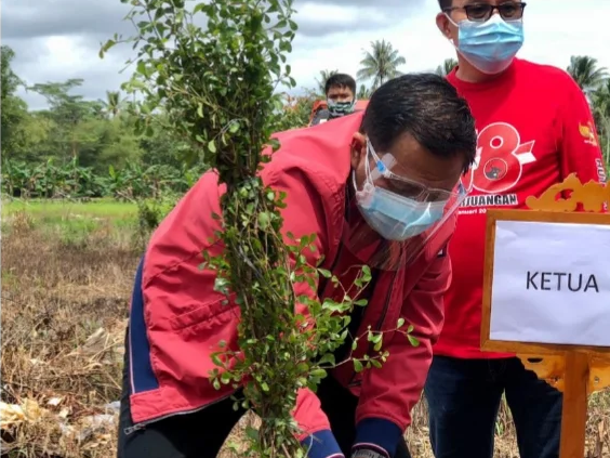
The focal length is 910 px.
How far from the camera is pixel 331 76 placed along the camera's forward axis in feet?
17.3

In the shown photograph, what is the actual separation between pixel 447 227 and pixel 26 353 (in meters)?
3.13

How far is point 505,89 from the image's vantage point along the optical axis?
2434 mm

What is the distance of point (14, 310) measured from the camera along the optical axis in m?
5.70

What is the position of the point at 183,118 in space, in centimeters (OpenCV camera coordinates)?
(-19, -17, 143)

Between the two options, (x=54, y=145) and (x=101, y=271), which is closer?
(x=101, y=271)

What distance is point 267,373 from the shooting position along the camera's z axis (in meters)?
1.49

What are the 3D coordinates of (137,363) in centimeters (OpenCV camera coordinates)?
(-31, 25, 172)

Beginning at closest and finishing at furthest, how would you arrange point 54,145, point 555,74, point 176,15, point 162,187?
point 176,15 < point 555,74 < point 162,187 < point 54,145

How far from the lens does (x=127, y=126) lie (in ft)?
5.13

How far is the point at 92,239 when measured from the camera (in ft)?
39.1

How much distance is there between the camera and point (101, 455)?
3.30 metres

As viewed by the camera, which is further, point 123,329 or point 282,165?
point 123,329

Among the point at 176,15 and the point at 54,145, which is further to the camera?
the point at 54,145

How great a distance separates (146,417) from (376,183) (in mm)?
605

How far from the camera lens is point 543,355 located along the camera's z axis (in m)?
1.67

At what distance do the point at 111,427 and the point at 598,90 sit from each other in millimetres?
39380

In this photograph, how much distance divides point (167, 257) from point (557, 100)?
118 cm

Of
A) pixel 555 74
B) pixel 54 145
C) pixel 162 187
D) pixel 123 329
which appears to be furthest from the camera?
pixel 54 145

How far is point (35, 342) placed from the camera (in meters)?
4.79

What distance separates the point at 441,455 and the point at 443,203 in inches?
38.7

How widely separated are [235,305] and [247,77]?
426 millimetres

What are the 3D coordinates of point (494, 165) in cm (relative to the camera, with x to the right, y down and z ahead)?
(49, -17, 234)
